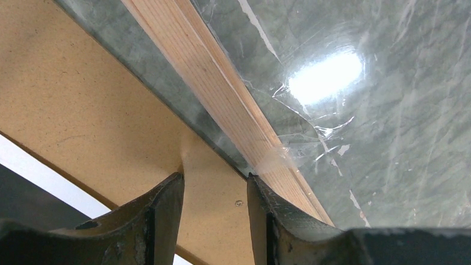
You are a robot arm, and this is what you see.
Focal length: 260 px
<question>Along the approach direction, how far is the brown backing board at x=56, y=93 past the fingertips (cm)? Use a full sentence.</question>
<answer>Along the tool axis, the brown backing board at x=56, y=93 sits beyond the tool tip by 1.4 centimetres.</answer>
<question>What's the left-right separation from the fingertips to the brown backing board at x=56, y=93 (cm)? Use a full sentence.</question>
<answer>With respect to the gripper tips, the lateral displacement of the brown backing board at x=56, y=93 is 7.3 centimetres left.</answer>
